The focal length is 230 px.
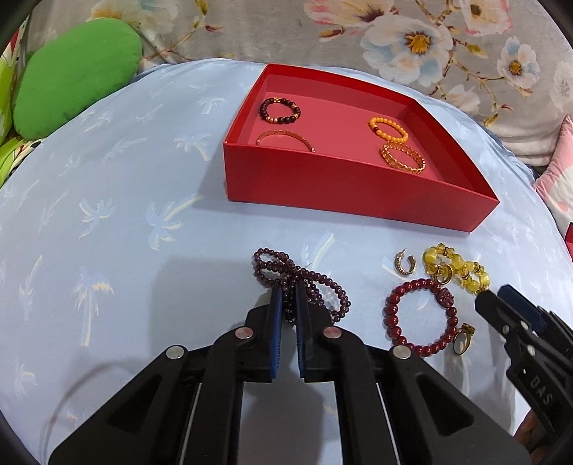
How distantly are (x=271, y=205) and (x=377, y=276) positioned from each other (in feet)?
0.29

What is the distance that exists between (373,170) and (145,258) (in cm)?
15.6

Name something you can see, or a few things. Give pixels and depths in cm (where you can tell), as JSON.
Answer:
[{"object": "dark bead bracelet", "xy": [279, 110]}, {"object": "dark purple bead strand", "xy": [318, 279]}, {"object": "green cushion", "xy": [75, 70]}, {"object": "red tray", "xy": [346, 191], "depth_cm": 14.5}, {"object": "thin gold bangle", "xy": [286, 137]}, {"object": "gold chain bracelet", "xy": [403, 158]}]

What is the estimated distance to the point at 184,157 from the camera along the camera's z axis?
0.596 ft

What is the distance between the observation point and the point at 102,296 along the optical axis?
10.5cm

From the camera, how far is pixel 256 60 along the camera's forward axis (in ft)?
1.33

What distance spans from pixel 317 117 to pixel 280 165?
171mm

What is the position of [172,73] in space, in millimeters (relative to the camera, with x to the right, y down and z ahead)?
(-209, -290, 298)

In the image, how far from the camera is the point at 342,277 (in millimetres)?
139

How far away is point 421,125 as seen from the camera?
0.26 m

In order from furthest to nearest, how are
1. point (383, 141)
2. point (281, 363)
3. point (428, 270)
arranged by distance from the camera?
point (383, 141)
point (428, 270)
point (281, 363)

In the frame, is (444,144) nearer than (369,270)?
No

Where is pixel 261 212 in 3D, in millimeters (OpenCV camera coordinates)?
(-18, -14, 158)

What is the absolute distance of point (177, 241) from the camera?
137 millimetres

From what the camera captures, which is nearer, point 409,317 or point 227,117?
point 409,317

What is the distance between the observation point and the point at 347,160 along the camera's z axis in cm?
12.3

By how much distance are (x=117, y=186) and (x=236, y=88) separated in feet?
0.73

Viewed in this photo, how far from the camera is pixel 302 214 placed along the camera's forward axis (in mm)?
161
